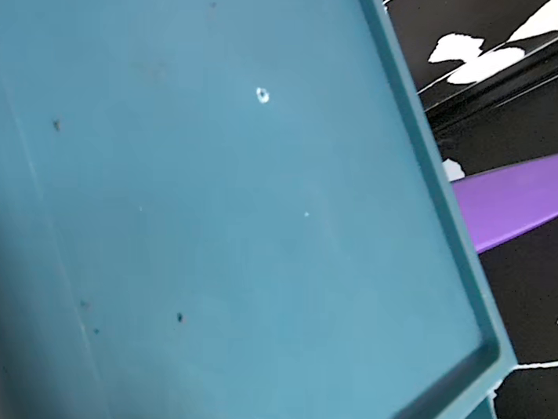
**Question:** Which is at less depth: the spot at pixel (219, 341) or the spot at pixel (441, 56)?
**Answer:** The spot at pixel (219, 341).

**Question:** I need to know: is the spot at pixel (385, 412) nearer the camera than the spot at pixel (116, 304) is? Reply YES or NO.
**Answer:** NO

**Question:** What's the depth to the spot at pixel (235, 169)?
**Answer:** Roughly 5.3 inches from the viewpoint.

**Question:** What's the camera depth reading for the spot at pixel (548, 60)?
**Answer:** It's roughly 30.2 inches from the lens.

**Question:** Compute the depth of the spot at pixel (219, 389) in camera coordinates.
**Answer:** It's about 4.2 inches away.

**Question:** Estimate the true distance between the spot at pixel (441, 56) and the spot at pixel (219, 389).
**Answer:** It comes to 25.8 inches.

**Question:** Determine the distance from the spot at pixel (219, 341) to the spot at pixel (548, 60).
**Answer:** Somewhere around 29.6 inches.

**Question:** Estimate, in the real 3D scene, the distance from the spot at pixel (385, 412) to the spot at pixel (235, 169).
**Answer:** They're about 2.9 inches apart.

